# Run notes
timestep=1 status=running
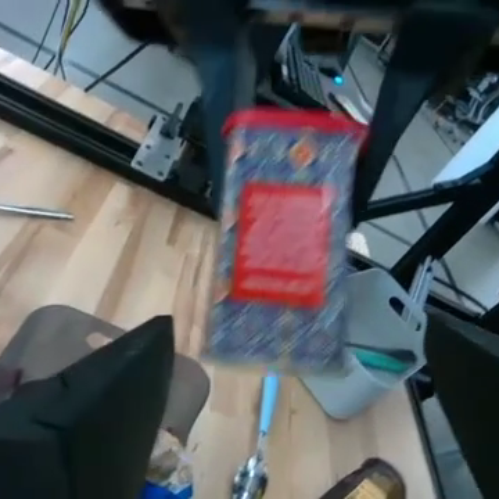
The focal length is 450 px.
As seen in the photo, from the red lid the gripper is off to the right.
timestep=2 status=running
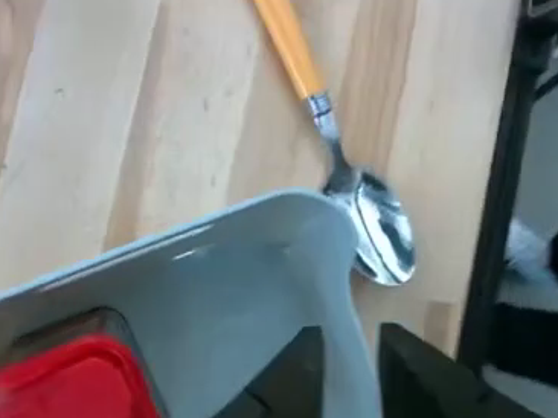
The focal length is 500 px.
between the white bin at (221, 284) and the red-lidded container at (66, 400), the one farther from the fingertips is the white bin.
